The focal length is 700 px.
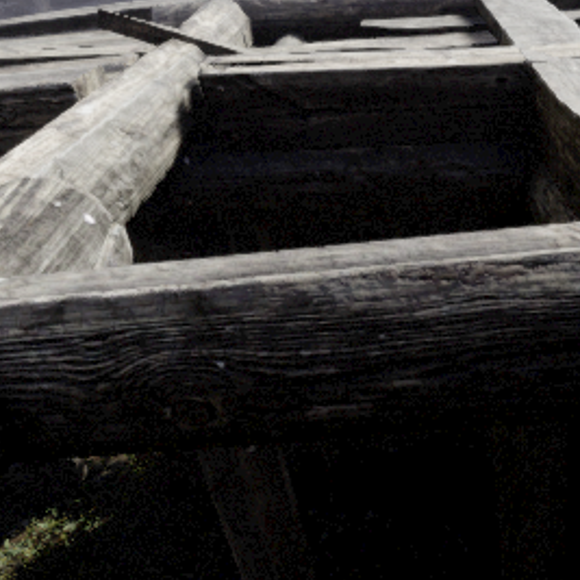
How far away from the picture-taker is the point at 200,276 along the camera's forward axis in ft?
4.88

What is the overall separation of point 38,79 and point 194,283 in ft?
8.88

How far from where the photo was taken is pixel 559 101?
240cm

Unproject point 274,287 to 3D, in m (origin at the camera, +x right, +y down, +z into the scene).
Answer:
(-0.02, 0.00, 1.42)

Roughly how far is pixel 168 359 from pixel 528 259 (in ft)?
2.42

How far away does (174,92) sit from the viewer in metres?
3.53

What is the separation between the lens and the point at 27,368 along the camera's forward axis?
151 cm

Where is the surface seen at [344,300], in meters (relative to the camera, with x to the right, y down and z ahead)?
(0.11, 0.02, 1.38)

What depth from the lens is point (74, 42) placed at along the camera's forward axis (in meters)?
5.40

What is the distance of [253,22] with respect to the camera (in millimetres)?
5377

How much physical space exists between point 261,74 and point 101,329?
2.24m

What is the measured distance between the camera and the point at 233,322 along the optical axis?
1426 millimetres

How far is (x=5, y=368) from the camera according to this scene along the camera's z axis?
1521mm

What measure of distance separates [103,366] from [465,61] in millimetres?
2480

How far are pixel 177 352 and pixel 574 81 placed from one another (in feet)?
6.75

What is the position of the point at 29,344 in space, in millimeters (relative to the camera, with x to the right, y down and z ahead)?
(-510, 114, 1522)

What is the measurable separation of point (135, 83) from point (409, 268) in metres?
2.34

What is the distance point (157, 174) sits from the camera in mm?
3098
